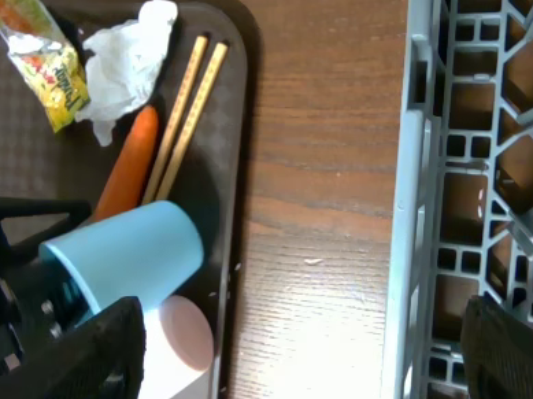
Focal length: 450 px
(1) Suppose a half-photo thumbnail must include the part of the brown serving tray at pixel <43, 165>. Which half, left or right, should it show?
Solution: left
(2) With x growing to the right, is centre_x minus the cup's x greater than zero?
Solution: yes
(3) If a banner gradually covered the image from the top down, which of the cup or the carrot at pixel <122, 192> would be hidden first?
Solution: the carrot
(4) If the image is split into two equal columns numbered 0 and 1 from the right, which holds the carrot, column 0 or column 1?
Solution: column 1
